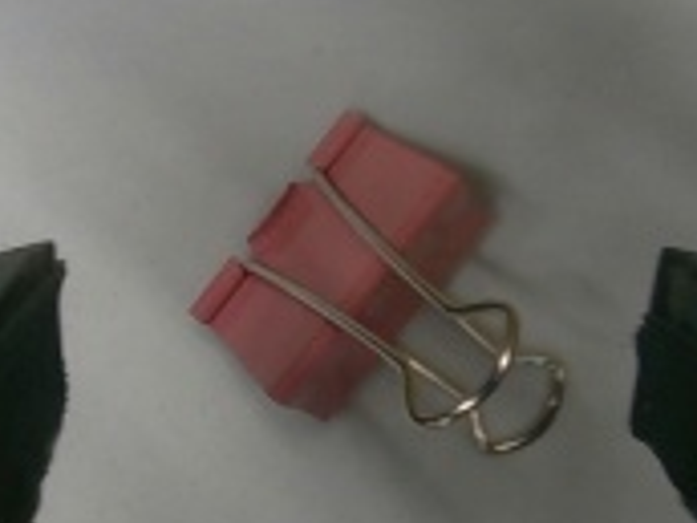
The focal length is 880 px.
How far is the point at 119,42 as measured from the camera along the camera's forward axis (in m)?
0.148

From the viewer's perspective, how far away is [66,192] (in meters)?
0.148

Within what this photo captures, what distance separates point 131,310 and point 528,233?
0.067m

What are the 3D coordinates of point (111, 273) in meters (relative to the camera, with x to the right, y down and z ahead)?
(-0.041, 0.002, 0.147)

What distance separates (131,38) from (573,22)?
0.073 metres

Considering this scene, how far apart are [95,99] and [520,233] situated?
0.075 meters

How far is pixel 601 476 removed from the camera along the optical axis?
5.72 inches

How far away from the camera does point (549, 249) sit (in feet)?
0.480

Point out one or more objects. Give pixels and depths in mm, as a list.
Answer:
- pink binder clip (338, 293): 139 mm

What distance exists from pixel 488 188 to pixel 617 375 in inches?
1.43

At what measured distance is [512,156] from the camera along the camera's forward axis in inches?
5.77

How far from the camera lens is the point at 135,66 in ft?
0.485

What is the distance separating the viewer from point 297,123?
0.147 meters

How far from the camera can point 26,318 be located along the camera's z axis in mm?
84

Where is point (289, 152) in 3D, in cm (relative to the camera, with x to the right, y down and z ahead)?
(-1.0, -1.8, 14.7)
